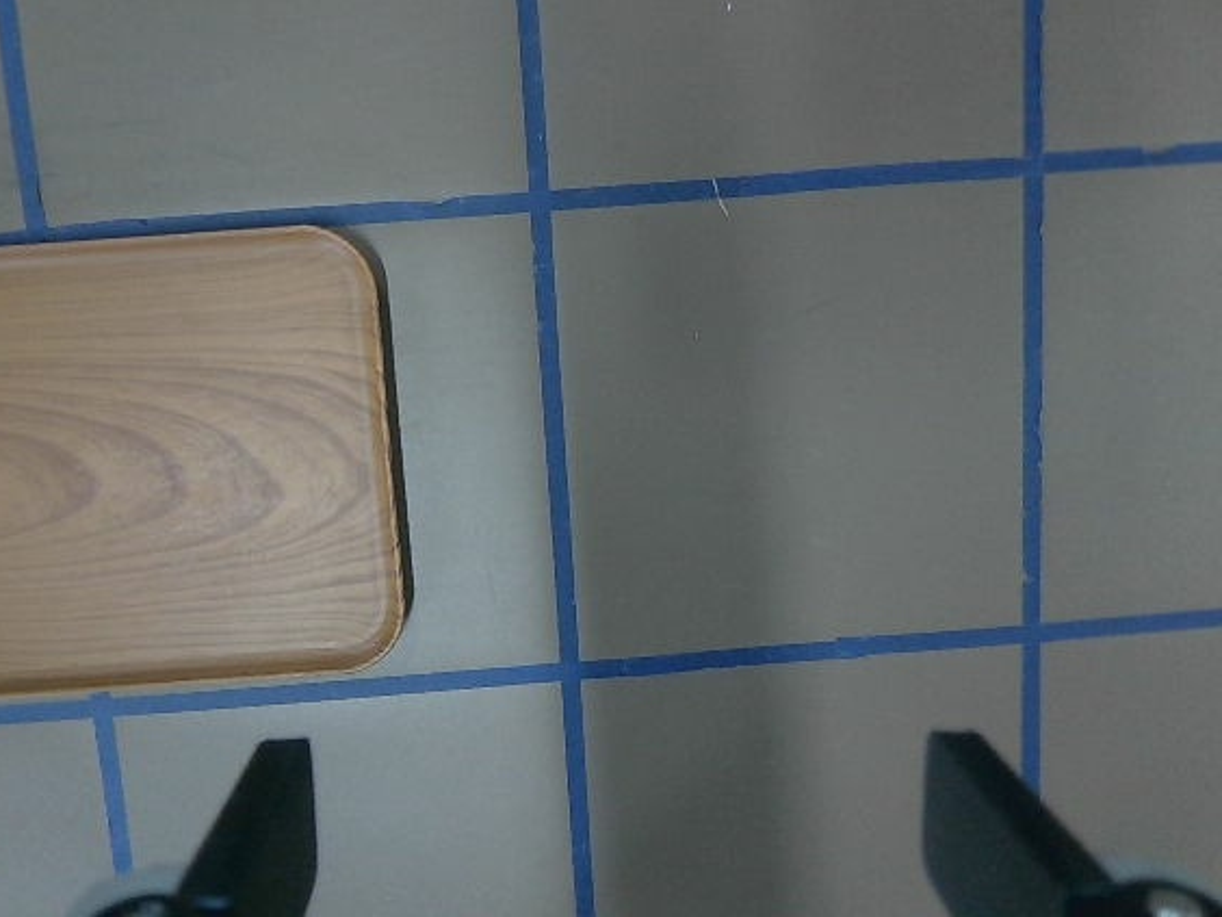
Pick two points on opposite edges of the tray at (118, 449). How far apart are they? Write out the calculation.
Physical size ≈ 22.5 cm
Edges: (93, 243), (122, 684)
Apparent size = √((122 - 93)² + (684 - 243)²) = 442 px
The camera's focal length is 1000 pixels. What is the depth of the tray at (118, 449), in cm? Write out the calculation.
Depth = focal length × physical size / apparent size = 1000 × 22.5 / 442 = 50.9 cm
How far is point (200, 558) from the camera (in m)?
0.511
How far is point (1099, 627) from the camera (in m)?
0.530
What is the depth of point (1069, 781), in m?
0.542
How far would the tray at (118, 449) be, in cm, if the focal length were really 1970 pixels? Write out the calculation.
Depth = focal length × physical size / apparent size = 1970 × 22.5 / 442 = 100.3 cm
